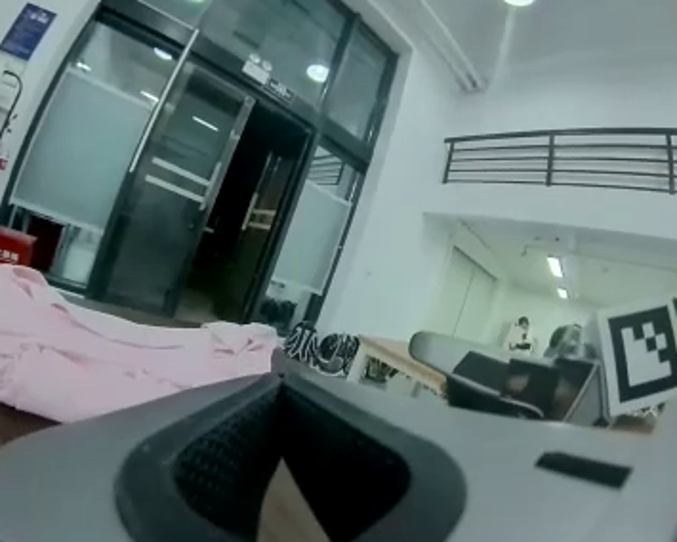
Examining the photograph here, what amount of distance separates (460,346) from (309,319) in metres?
3.590

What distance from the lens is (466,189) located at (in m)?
3.936

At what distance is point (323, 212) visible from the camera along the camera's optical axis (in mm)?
3476

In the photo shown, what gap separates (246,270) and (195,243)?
755 millimetres

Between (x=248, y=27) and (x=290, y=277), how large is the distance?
2889 millimetres

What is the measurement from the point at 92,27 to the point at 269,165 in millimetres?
2389

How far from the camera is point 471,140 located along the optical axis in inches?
161.03

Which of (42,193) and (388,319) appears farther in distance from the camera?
(388,319)

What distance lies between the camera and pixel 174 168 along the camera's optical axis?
217.8 centimetres

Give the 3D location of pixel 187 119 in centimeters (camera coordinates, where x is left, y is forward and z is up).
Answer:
(132.8, 213.9, 137.2)

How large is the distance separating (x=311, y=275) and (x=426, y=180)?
7.305 ft

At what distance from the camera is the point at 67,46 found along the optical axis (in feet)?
3.922

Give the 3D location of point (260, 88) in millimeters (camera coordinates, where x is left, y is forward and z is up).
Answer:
(717, 2433, 1806)

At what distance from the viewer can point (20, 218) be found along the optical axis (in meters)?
1.461

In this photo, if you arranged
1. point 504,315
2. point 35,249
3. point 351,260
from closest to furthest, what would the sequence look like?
point 35,249, point 351,260, point 504,315

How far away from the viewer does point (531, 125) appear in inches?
139.93

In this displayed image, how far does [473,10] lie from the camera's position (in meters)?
3.129

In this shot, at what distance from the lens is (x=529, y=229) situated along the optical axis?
3667mm

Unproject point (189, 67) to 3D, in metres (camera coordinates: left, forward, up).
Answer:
(1.297, 1.999, 1.860)

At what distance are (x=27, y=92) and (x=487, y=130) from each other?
17.762 feet

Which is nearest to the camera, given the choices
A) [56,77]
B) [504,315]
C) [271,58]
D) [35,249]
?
[56,77]

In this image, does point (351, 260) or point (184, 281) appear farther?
point (351, 260)

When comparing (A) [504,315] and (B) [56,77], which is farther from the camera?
(A) [504,315]
